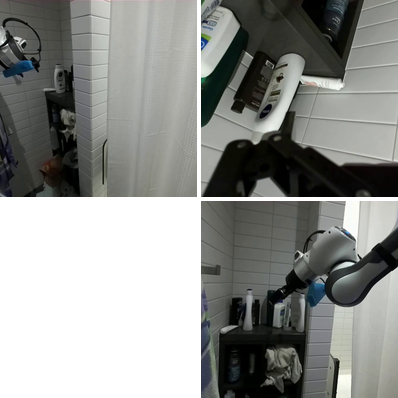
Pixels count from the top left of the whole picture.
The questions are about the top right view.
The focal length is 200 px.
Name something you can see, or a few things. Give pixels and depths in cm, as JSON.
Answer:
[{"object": "white tube", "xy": [326, 82], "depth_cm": 51.4}, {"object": "dark brown bottle", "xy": [255, 79], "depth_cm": 49.5}, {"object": "Cetaphil pump bottle", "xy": [218, 41], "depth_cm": 37.7}, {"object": "dark green bottle", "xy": [211, 93], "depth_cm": 39.3}, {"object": "Nivea bottle", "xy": [280, 90], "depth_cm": 44.5}]

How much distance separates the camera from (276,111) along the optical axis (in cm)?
42.0

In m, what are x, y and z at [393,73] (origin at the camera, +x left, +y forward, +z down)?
(-0.226, 0.471, -0.061)

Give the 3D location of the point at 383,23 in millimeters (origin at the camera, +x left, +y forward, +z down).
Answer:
(-240, 556, -213)

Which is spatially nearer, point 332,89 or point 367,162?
point 367,162

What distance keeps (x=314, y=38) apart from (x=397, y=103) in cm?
23.3

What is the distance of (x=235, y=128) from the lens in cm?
52.2

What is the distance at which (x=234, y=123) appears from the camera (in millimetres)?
521

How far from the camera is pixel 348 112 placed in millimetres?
495

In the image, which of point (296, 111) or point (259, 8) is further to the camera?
point (296, 111)

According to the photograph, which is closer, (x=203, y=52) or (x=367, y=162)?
(x=203, y=52)

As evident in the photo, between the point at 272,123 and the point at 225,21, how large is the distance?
21.4 centimetres

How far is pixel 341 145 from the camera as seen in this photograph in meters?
0.467

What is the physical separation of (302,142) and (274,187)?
0.449ft

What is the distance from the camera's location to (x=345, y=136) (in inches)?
18.53

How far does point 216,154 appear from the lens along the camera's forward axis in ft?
1.599

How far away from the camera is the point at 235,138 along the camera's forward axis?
0.524m

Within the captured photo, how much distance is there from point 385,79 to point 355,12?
0.845 feet
